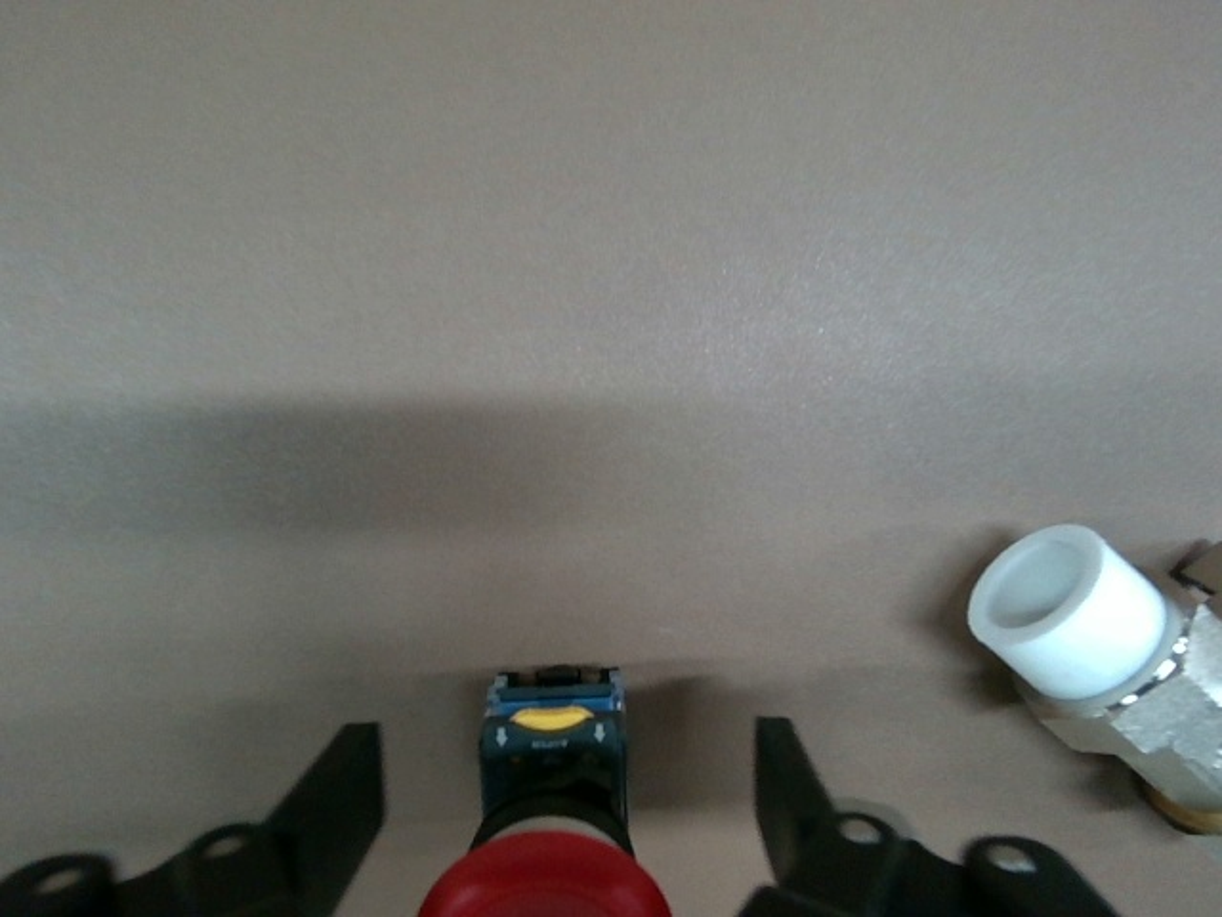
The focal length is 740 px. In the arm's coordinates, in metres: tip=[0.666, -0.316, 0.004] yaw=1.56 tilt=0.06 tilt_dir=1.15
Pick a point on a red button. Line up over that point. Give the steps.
Red button: at (537, 874)
Spot straight below the gripper: (570, 746)
Error right in the picture ≈ -0.004 m
Error up in the picture ≈ 0.009 m (as if seen from straight overhead; perspective puts the point's pixel below the landing spot)
Picture right, in the arm's axes = (cos(yaw), sin(yaw)) = (cos(1.56), sin(1.56)) = (0.011, 1.000)
Picture up, in the arm's axes = (-sin(yaw), cos(yaw)) = (-1.000, 0.011)
Move = error right * picture right + error up * picture up = -0.004 * (0.011, 1.000) + 0.009 * (-1.000, 0.011) = (-0.009, -0.004) m
Target = tip + move = (0.666, -0.316) + (-0.009, -0.004) = (0.657, -0.320) m
Distance to move = sqrt((-0.009)^2 + (-0.004)^2) = 0.010 m
Lined up before moving (within 0.02 m)? 0.010 < 0.02, so yes
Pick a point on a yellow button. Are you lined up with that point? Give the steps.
Yellow button: at (537, 717)
Spot straight below the gripper: (570, 746)
Error right in the picture ≈ -0.007 m
Error up in the picture ≈ 0.013 m
Picture right, in the arm's axes = (cos(yaw), sin(yaw)) = (cos(1.56), sin(1.56)) = (0.011, 1.000)
Picture up, in the arm's axes = (-sin(yaw), cos(yaw)) = (-1.000, 0.011)
Move = error right * picture right + error up * picture up = -0.007 * (0.011, 1.000) + 0.013 * (-1.000, 0.011) = (-0.013, -0.007) m
Target = tip + move = (0.666, -0.316) + (-0.013, -0.007) = (0.653, -0.323) m
Distance to move = sqrt((-0.013)^2 + (-0.007)^2) = 0.015 m
Lined up (within 0.02 m)? 0.015 < 0.02, so yes
